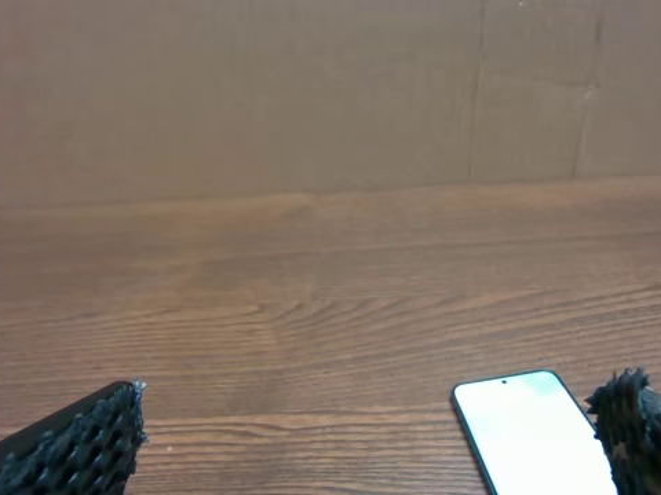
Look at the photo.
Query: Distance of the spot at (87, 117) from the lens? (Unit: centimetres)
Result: Somewhere near 59.0 centimetres.
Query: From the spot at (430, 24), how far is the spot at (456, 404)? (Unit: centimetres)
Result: They're about 43.9 centimetres apart.
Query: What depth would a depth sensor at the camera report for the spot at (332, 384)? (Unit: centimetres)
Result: Roughly 32.2 centimetres from the viewpoint.
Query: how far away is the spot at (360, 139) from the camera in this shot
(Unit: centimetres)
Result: Depth: 59.1 centimetres.
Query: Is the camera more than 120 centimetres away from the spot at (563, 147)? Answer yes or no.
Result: No
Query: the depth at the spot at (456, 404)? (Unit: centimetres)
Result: I'd estimate 29.0 centimetres.
